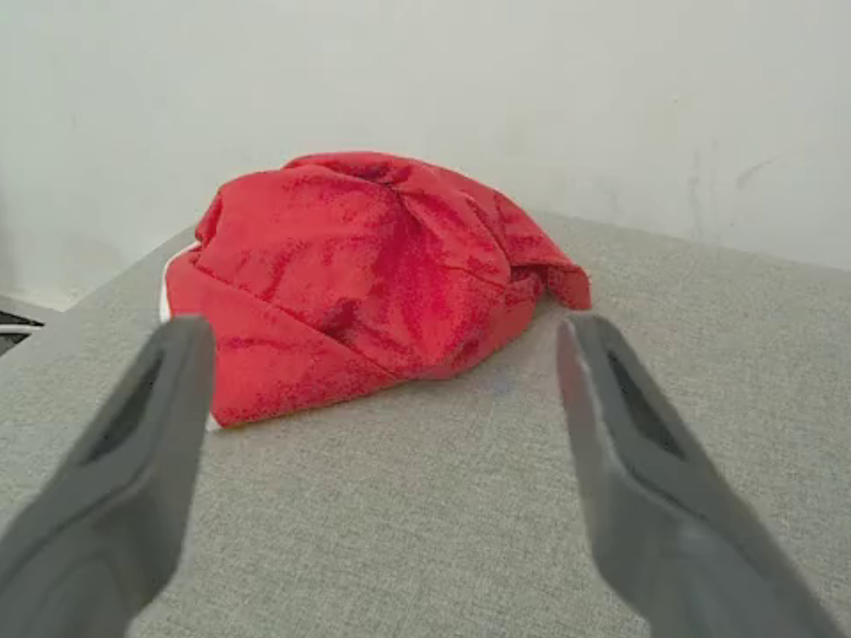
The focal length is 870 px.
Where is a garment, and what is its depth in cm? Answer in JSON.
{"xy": [359, 280], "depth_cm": 34.5}
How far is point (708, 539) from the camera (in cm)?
7.3
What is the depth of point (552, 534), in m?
0.291
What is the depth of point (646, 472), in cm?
8.0
